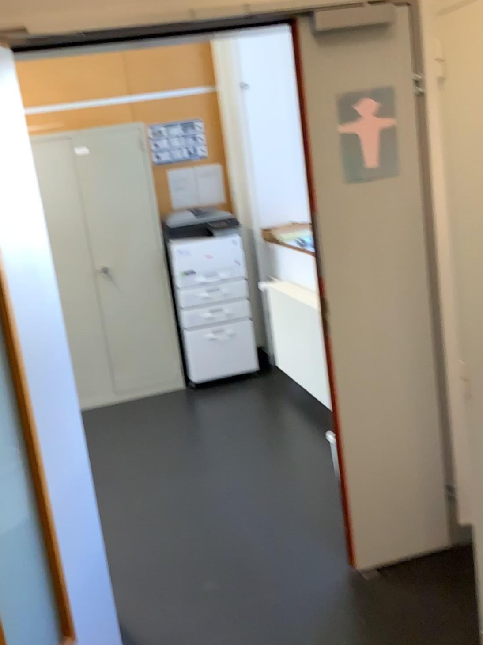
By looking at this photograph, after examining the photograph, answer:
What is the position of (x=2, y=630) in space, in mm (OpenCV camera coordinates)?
(-580, 744, 1736)

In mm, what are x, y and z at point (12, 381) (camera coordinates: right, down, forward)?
(-620, 159, 1905)

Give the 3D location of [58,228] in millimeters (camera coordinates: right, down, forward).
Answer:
(-1236, -633, 4721)

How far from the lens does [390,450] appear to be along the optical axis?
272 centimetres

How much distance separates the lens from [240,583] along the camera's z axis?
2689mm

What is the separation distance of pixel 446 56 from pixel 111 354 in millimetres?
3686

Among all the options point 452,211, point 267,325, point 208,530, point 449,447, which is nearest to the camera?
point 452,211

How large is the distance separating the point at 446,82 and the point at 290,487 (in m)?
2.21

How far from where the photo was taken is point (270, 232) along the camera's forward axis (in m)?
4.82

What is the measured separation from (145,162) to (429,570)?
3210 mm

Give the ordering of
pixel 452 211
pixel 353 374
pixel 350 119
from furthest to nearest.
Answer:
pixel 353 374
pixel 350 119
pixel 452 211

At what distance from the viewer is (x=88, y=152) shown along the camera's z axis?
15.2 ft

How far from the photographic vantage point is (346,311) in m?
2.52

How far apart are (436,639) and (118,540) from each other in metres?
1.40

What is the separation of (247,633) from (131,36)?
1.96 meters

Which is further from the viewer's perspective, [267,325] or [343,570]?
[267,325]

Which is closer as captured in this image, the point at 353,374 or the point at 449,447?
the point at 353,374

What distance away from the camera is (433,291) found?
264cm

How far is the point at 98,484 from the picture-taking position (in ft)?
11.9

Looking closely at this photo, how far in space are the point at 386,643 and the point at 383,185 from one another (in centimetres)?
150

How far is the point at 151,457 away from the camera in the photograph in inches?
152

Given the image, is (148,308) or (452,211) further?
(148,308)

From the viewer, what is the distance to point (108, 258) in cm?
482
